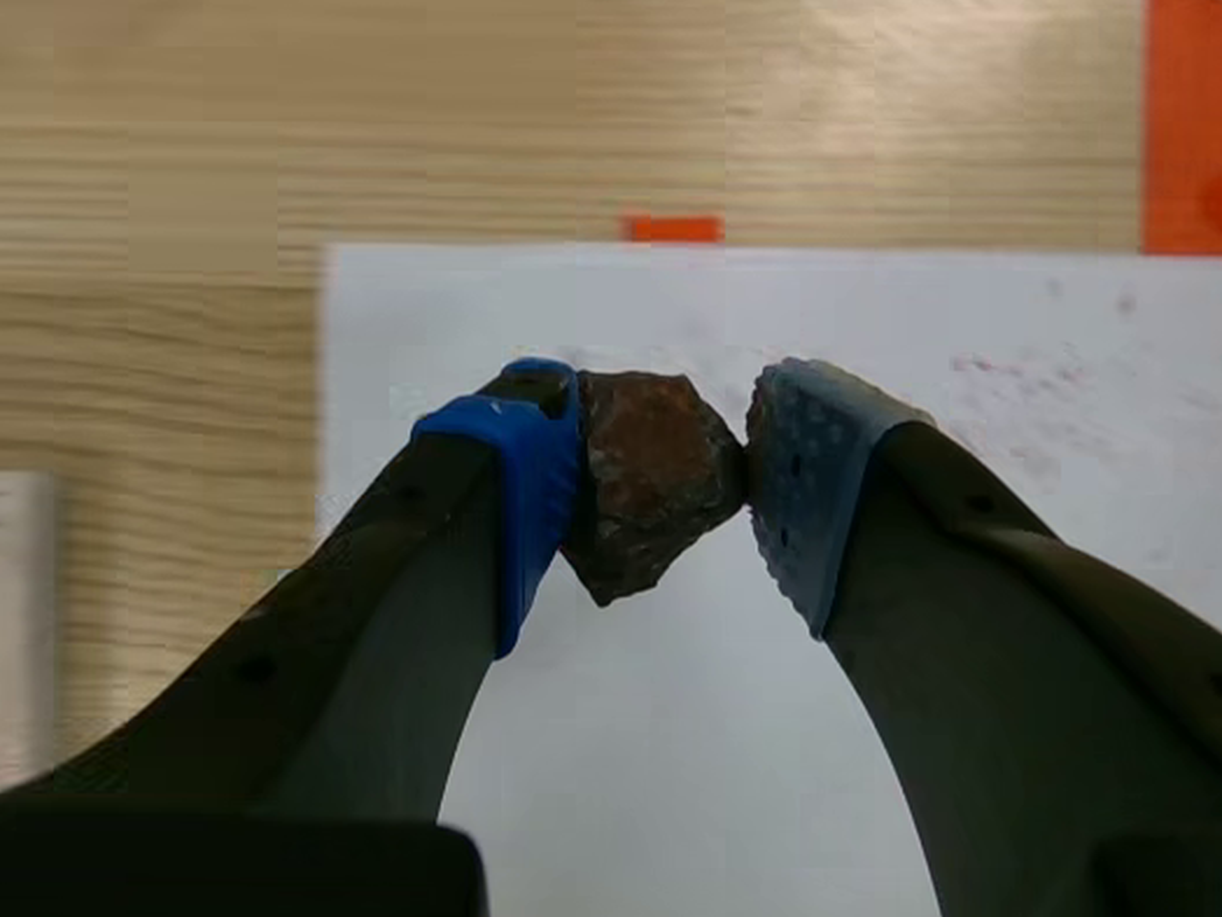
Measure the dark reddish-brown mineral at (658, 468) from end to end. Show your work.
Physical size ≈ 3.1 cm
Edges: (647, 588), (667, 377)
Apparent size = √((667 − 647)² + (588 − 377)²) = 212 px
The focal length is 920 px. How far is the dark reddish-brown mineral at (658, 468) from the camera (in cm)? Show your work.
Depth = focal length × physical size ÷ apparent size = 920 × 3.1 ÷ 212 = 13.5 cm
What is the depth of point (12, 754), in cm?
17.7
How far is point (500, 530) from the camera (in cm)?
11.3
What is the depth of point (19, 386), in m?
0.191
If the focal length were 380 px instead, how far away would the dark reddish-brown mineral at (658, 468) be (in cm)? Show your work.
Depth = focal length × physical size ÷ apparent size = 380 × 3.1 ÷ 212 = 5.6 cm
